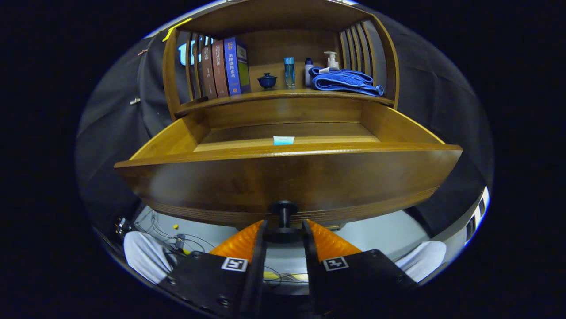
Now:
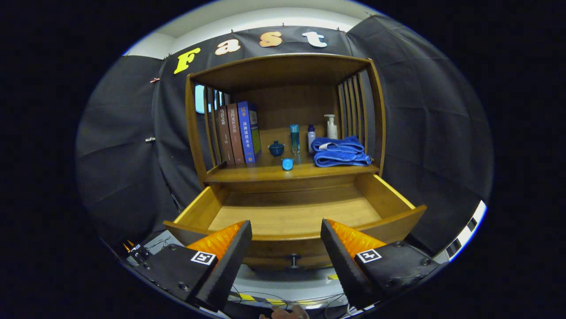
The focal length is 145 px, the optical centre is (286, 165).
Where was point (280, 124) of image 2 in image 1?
[272, 61]
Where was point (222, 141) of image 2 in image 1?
[204, 76]
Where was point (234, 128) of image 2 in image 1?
[218, 61]
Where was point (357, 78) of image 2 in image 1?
[362, 26]
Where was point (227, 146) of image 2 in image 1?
[209, 80]
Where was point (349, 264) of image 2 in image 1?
on the gripper
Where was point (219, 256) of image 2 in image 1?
on the gripper
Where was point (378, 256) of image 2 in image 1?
on the gripper
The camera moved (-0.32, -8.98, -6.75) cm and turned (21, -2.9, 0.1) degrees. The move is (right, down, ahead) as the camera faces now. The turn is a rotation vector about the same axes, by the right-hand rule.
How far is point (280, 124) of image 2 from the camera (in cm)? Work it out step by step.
Same point in image 1: (272, 61)
Lens distortion: too large to triangulate
Depth by eye ≈ 66.9 cm
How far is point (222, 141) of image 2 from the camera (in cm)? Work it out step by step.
Same point in image 1: (204, 76)
Lens distortion: too large to triangulate
Depth by eye ≈ 52.0 cm
